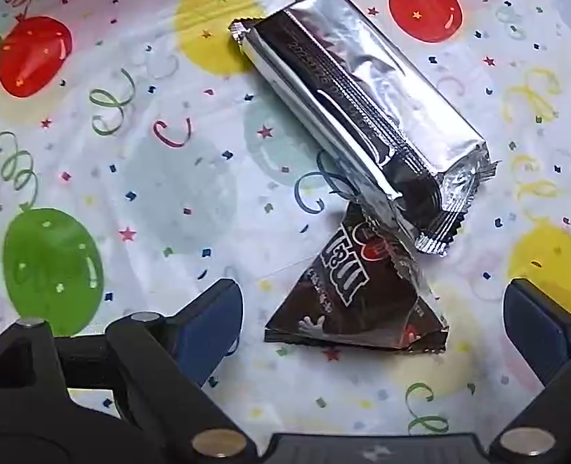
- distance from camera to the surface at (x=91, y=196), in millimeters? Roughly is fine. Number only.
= 201
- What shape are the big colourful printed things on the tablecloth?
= They are rounded ovals, like party balloons.
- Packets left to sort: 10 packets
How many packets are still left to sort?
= There are 10 packets left to sort.
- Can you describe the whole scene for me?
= Two wrapped snacks, a shiny silver one and a dark brown one, lie touching each other on a festive tablecloth. The cloth is white and printed with colourful balloons, curly streamers and confetti stars. Dark gripper parts come into view along the bottom of the picture.
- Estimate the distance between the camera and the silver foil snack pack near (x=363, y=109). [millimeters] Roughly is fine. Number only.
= 190
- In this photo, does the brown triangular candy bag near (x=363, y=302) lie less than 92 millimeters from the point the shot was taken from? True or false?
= False
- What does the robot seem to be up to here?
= Picking up snack packets
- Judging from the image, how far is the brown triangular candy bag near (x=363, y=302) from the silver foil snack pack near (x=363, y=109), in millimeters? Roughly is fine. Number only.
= 71
